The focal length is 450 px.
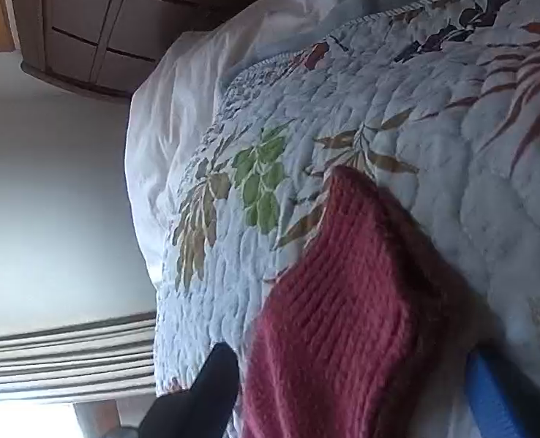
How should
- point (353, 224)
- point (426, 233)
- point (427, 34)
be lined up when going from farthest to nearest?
1. point (427, 34)
2. point (353, 224)
3. point (426, 233)

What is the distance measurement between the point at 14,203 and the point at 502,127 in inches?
77.48

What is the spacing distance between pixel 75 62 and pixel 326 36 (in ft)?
3.207

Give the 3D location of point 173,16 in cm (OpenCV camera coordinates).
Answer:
(-19.3, -37.4, 76.9)

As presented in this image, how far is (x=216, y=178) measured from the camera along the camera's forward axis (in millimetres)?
322

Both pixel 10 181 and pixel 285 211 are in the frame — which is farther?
pixel 10 181

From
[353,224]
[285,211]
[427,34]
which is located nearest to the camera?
[353,224]

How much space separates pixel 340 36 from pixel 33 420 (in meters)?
2.266

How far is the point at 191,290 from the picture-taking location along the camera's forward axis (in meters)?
0.325

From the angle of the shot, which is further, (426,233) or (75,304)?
(75,304)

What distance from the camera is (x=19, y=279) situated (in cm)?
168.1

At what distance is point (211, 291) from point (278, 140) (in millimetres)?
104

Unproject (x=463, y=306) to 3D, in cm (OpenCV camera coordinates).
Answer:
(5.3, 2.4, 11.4)

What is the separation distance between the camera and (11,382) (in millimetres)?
1596

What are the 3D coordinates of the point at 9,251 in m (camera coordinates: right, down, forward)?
(-1.118, 0.120, 1.674)

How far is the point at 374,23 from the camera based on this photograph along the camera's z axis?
334 millimetres

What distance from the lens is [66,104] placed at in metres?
1.803

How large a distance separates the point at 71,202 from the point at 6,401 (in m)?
0.905

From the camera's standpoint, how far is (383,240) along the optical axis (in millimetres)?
139

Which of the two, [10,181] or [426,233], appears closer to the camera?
[426,233]

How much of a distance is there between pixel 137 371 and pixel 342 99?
1.850 meters

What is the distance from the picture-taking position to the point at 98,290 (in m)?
1.809

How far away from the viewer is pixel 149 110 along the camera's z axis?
84.4 cm
